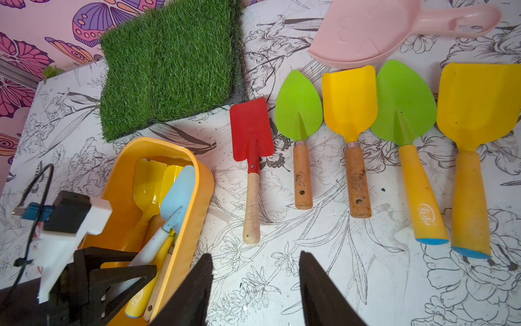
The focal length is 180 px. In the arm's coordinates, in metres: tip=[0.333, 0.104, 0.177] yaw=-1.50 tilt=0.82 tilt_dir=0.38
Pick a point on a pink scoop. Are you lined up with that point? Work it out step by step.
Pink scoop: pixel (367, 33)
Going straight down, the gripper lands at: (294, 239)
Error right in the image ≈ 0.127 m
Error up in the image ≈ 0.279 m
Image right, in the arm's axes = (cos(yaw), sin(yaw)) = (cos(-1.50), sin(-1.50)) = (0.071, -0.997)
Image up, in the arm's axes = (-sin(yaw), cos(yaw)) = (0.997, 0.071)
Move = error right × image right + error up × image up = 0.127 × (0.071, -0.997) + 0.279 × (0.997, 0.071) = (0.287, -0.107) m
Goal = tip + move = (0.333, 0.104) + (0.287, -0.107) = (0.620, -0.003) m
Length of the move = √(0.287² + (-0.107)²) = 0.306 m
Lined up (within 0.02 m)? 0.306 ≥ 0.02, so no
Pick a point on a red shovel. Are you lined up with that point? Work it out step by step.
Red shovel: pixel (251, 129)
Going straight down, the gripper lands at: (294, 239)
Error right in the image ≈ -0.058 m
Error up in the image ≈ 0.152 m
Image right, in the arm's axes = (cos(yaw), sin(yaw)) = (cos(-1.50), sin(-1.50)) = (0.071, -0.997)
Image up, in the arm's axes = (-sin(yaw), cos(yaw)) = (0.997, 0.071)
Move = error right × image right + error up × image up = -0.058 × (0.071, -0.997) + 0.152 × (0.997, 0.071) = (0.147, 0.069) m
Goal = tip + move = (0.333, 0.104) + (0.147, 0.069) = (0.480, 0.173) m
Length of the move = √(0.147² + 0.069²) = 0.162 m
Lined up (within 0.02 m)? 0.162 ≥ 0.02, so no
